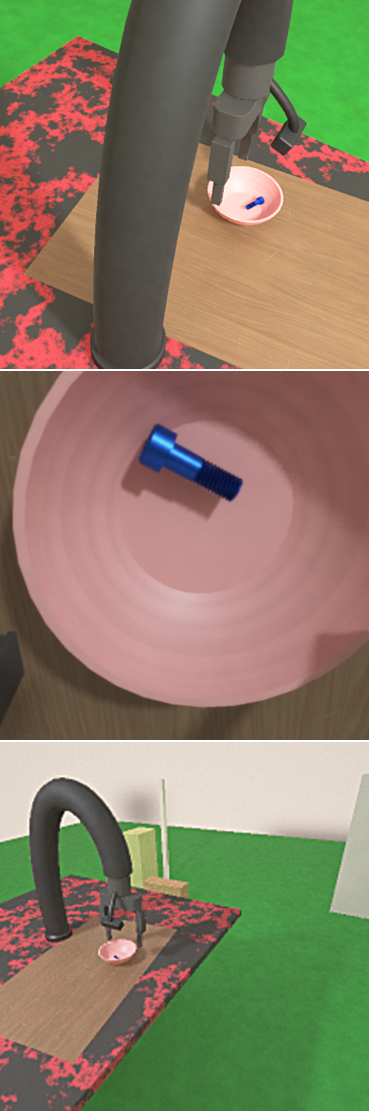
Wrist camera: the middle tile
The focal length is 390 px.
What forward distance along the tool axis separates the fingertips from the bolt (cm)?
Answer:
Still 2.6 cm.
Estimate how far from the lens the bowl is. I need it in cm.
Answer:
13.6 cm, roughly.
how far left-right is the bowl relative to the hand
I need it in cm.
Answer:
Something like 0.6 cm to the right.
